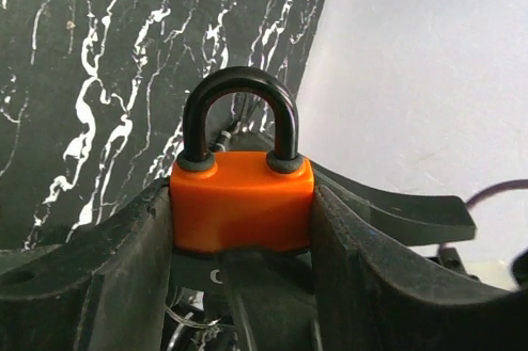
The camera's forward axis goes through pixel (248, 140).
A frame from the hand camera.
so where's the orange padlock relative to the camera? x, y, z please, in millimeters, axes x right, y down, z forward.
(-2, 15, 130)
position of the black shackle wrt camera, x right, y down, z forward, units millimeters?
(-2, -16, 124)
